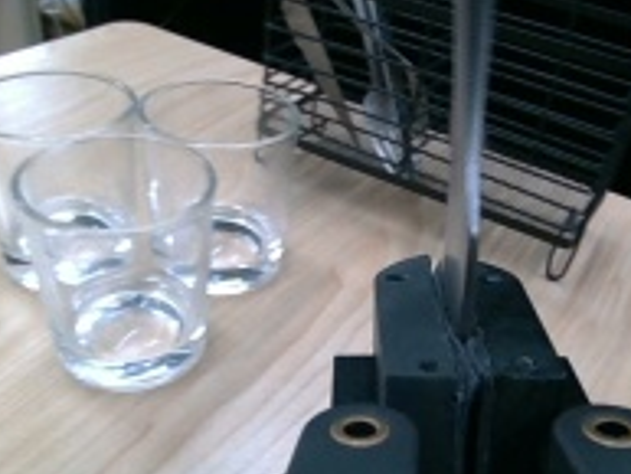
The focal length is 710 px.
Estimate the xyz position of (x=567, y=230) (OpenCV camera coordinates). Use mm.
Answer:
(145, -4, 397)

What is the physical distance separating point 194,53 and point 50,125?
273mm

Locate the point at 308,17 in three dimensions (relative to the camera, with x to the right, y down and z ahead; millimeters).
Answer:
(-2, -120, 400)

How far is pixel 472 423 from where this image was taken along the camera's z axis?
0.268ft

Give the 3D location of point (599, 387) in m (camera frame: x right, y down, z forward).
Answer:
(0.135, 0.071, 0.322)

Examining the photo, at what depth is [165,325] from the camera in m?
0.29

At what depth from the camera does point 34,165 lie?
0.945ft

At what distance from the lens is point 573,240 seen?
14.47 inches

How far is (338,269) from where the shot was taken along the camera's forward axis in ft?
1.26

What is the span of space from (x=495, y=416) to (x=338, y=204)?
36.2cm

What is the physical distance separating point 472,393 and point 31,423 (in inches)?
9.72

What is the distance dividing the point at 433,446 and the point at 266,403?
0.751 ft

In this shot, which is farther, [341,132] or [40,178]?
[341,132]

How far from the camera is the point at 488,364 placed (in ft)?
0.27

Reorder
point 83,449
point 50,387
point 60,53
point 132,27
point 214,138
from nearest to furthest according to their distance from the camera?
1. point 83,449
2. point 50,387
3. point 214,138
4. point 60,53
5. point 132,27

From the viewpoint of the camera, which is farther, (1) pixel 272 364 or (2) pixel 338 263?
(2) pixel 338 263

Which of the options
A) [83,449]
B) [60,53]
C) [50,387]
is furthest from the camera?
[60,53]

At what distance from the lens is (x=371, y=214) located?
43.1 centimetres

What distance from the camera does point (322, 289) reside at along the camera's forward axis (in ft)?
1.21

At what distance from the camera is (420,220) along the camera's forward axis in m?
0.43

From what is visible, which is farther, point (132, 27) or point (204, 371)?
point (132, 27)

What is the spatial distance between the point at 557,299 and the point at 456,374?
12.50 inches
